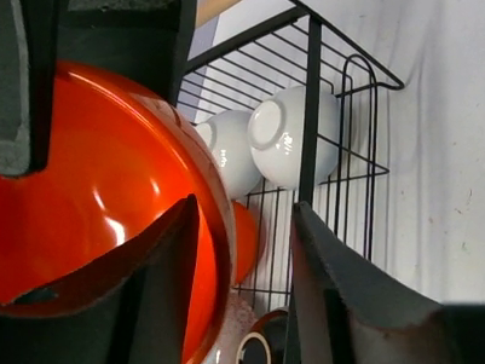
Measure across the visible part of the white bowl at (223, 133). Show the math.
Real span ≈ 10.0 cm
Edges: (219, 113), (254, 186)
Apparent span = √((254 − 219)² + (186 − 113)²) = 81 px
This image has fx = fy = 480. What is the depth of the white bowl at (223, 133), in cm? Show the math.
Depth = focal length × real span / apparent span = 480 × 10.0 / 81 = 59.3 cm
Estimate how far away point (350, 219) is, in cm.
49.2
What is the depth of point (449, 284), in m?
0.398
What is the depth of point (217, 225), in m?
0.122
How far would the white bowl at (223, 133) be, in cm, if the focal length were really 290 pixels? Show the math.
Depth = focal length × real span / apparent span = 290 × 10.0 / 81 = 35.8 cm
